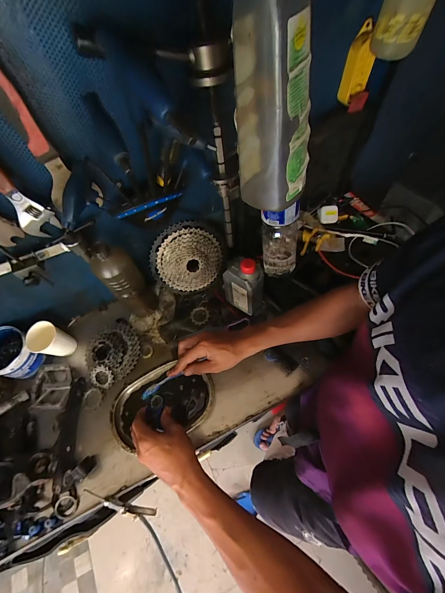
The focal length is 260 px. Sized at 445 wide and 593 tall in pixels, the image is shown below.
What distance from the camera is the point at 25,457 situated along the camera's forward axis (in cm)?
53.3

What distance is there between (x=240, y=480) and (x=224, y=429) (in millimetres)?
859

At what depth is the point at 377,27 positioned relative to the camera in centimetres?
23.7

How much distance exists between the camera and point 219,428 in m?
0.551

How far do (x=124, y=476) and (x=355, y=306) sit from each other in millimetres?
550

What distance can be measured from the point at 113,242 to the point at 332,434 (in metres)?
0.542

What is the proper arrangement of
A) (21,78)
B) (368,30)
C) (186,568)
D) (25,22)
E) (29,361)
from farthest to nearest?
(186,568) → (29,361) → (368,30) → (21,78) → (25,22)

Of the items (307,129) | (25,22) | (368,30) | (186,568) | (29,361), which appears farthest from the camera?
(186,568)

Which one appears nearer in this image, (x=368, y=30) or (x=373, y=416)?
(x=373, y=416)

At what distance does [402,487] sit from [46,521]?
1.971ft

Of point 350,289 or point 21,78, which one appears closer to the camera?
point 21,78

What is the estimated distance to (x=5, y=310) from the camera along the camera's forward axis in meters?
0.570

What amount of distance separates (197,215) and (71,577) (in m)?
1.545

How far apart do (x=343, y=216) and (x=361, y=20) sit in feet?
1.195

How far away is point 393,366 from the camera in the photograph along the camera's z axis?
0.840 ft

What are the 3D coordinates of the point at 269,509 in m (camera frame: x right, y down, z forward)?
(0.120, 0.545, 0.669)

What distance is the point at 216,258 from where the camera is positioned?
2.172 feet

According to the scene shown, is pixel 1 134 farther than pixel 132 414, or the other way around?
pixel 132 414

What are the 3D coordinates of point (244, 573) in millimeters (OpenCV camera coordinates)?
(25, 325, 307)

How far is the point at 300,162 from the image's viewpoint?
0.232 m

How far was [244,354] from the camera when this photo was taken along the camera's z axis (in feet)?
1.597

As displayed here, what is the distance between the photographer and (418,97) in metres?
0.583

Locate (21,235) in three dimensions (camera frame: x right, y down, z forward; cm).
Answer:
(-34.8, -10.6, 45.2)
